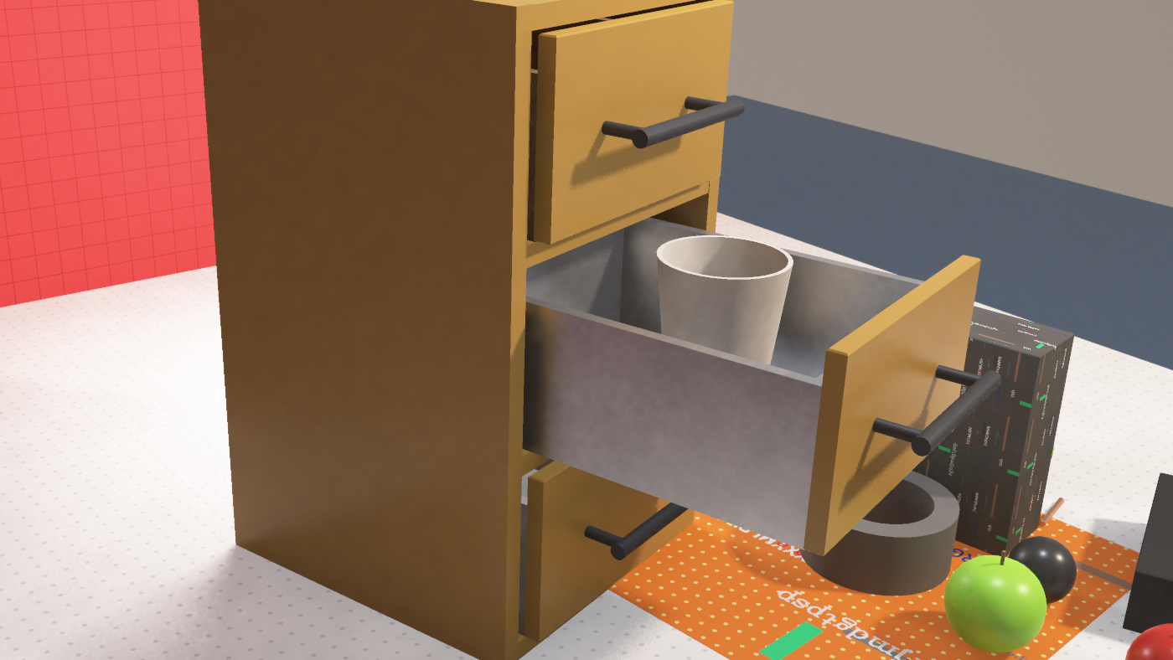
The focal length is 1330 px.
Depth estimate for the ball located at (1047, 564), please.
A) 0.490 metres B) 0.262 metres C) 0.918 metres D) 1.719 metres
C

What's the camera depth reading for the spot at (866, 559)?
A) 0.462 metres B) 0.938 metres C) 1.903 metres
B

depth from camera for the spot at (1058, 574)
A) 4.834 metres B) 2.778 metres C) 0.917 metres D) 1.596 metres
C

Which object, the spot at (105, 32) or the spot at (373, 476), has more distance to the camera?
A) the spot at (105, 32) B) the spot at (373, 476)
A

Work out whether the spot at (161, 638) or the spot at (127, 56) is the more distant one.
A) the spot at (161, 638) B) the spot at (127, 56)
B

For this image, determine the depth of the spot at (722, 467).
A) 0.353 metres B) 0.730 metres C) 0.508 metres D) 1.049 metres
B

